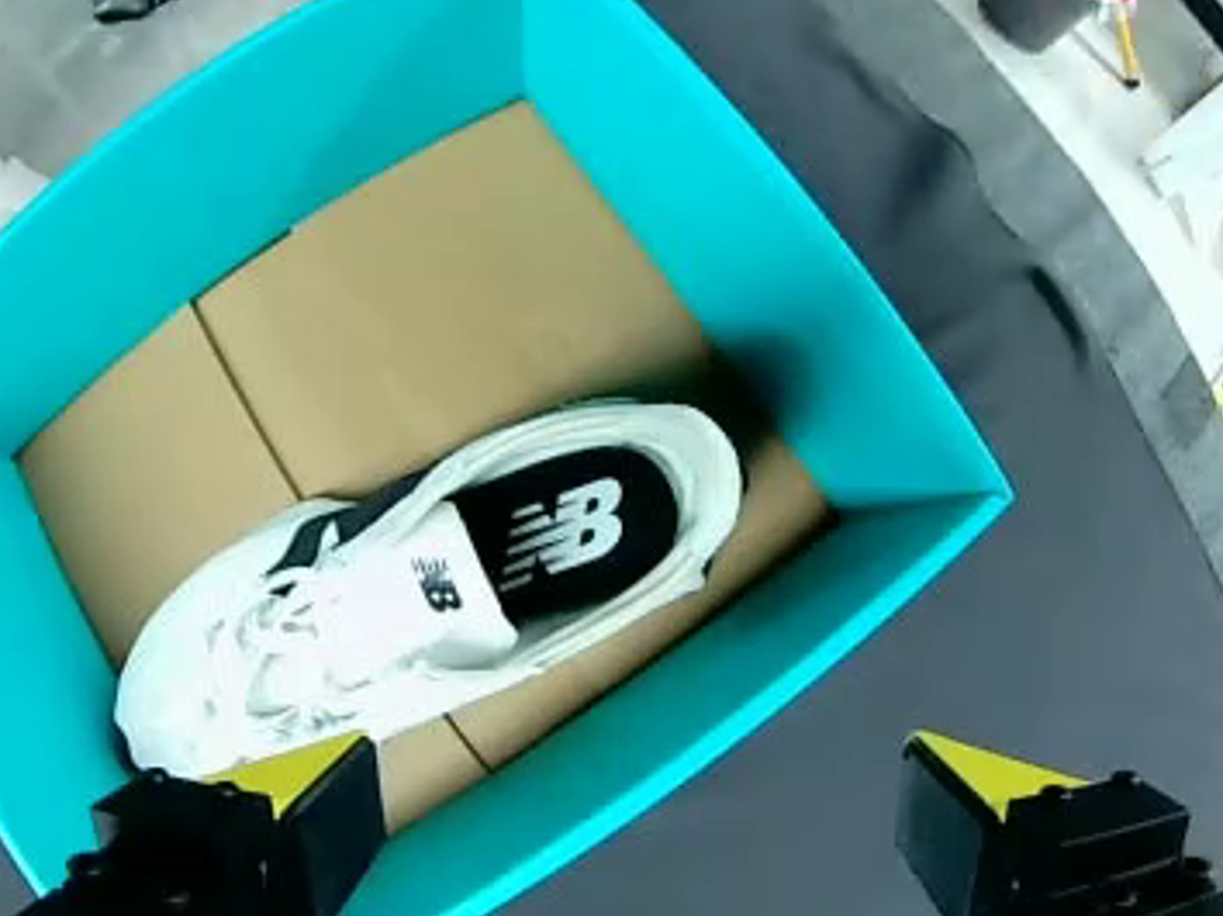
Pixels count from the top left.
Which way should the camera pan to bring the white tongue to the centre of the view, right or left?
Left

Say the white tongue is blown leftward. Does it drift toward the edge or the middle of the image?
The edge

